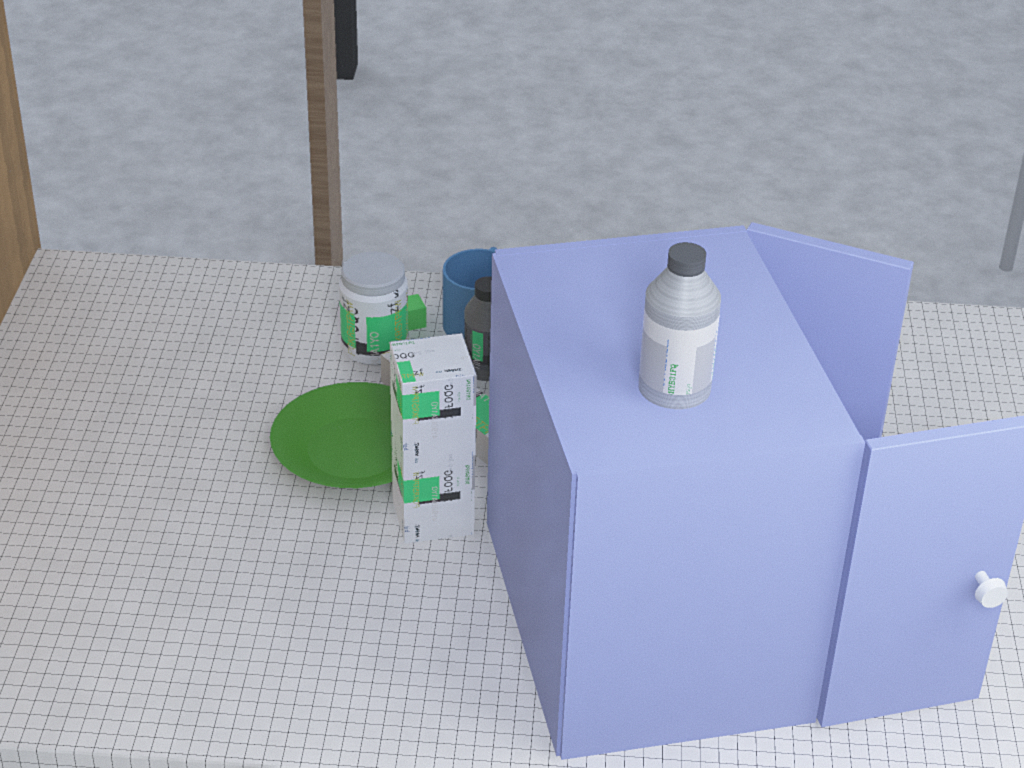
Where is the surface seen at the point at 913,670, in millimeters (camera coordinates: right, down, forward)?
(358, 256, 1695)

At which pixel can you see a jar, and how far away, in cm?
(372, 305), 207.0 cm

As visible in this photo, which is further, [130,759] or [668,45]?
[668,45]

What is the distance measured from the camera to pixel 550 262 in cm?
171.3

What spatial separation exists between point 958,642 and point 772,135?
8.701 feet

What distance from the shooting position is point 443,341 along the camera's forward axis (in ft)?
5.988

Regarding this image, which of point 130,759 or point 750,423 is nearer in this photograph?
point 750,423

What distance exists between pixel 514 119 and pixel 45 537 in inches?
98.94

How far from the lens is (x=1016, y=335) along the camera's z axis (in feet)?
7.224

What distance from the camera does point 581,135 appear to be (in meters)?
4.196

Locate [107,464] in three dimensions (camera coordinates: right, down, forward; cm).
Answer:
(-42.2, 8.4, 198.1)

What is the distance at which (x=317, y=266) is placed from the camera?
2280 mm

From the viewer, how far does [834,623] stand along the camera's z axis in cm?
164.4

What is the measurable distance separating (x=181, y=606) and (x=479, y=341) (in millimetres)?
462

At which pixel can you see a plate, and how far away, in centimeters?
(337, 435), 202.1 centimeters

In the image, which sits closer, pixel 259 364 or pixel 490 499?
pixel 490 499

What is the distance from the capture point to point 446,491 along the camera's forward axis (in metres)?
1.865

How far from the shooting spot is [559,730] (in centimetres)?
166.1

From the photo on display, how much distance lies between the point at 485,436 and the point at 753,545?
476 millimetres
